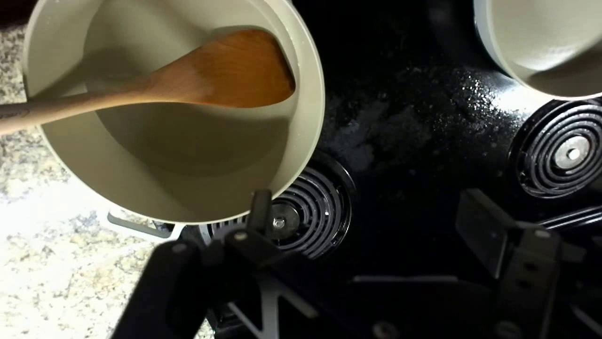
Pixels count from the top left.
How far does the camera sit from the spoon @ (188, 82)?

34.9 centimeters.

How far away from the viewer does the pot @ (311, 112) sit?

35.0 centimeters.

How far away from the viewer does the liquid @ (212, 138) sit?

41.9 centimeters.

How far off is pixel (97, 108) from whoever took this picture?

30.3 centimeters.

I need to know: is pixel (257, 44) over 89 centimeters from the camera? Write 1 for yes and 0 for no.

0

Out of pixel (91, 280) and pixel (245, 53), which is closer in?

Pixel (245, 53).

Pixel (5, 183) is how far from the camera?

48.2 centimeters.

